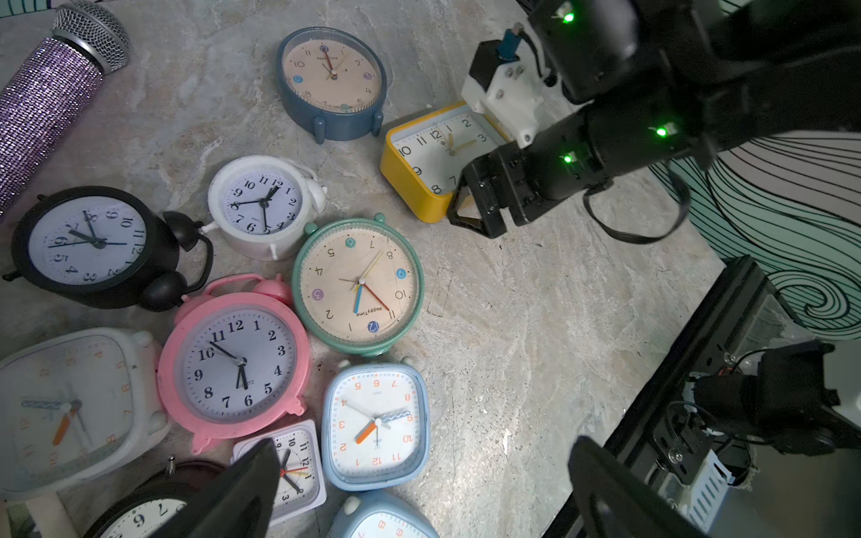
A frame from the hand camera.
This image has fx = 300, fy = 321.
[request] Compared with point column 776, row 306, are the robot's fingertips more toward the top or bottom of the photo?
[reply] The robot's fingertips are nearer the bottom of the photo than point column 776, row 306.
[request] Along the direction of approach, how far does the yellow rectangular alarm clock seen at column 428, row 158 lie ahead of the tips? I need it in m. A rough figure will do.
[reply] Projected onto the approach axis, the distance from the fingertips to the yellow rectangular alarm clock seen at column 428, row 158 comes to 0.29 meters.
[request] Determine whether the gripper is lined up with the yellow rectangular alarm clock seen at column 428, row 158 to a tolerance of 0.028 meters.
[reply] No
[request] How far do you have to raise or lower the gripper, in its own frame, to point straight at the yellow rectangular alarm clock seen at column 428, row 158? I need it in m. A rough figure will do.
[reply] The up/down move of the end effector in its own frame that lines it up with the yellow rectangular alarm clock seen at column 428, row 158 is 0.05 meters up.
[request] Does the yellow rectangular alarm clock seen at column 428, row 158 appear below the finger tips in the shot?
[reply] No.
